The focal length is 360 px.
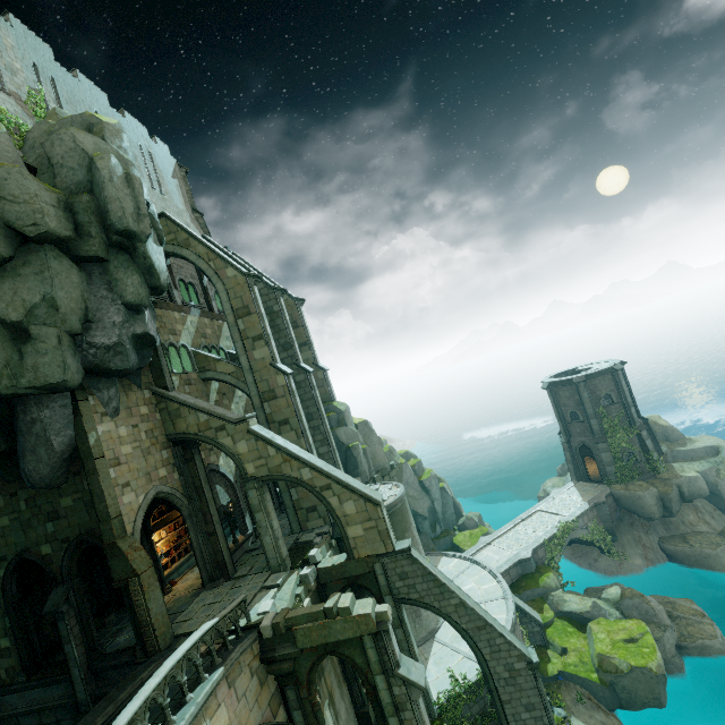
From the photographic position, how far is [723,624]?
77.9ft

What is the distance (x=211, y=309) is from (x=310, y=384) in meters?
9.36

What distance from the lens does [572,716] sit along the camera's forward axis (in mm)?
18406

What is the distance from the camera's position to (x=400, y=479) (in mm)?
31781

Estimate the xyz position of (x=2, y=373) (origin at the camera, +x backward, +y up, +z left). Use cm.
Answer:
(-1267, -38, 1257)

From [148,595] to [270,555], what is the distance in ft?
16.7

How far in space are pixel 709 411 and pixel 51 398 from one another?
109m

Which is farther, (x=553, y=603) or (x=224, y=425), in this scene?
(x=553, y=603)

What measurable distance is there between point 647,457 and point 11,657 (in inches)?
1683

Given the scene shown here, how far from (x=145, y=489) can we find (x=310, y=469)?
7310 millimetres

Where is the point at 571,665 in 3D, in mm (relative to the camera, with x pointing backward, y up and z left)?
(-19781, -16536, -11405)

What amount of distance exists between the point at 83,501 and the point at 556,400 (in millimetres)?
35987

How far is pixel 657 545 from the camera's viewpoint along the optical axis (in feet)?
93.7

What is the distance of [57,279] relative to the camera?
1379 cm

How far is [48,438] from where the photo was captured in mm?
13805

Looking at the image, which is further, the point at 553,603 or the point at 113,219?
the point at 553,603

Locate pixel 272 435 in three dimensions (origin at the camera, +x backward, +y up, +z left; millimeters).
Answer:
(-17875, -3603, 4441)

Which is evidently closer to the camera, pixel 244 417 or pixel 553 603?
pixel 244 417

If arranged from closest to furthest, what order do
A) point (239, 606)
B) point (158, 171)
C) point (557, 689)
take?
point (239, 606), point (557, 689), point (158, 171)

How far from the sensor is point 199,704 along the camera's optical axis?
1002cm

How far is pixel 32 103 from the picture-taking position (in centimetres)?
1877

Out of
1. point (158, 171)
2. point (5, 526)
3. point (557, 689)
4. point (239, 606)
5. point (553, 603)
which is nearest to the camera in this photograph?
point (239, 606)

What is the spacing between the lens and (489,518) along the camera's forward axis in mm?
46344
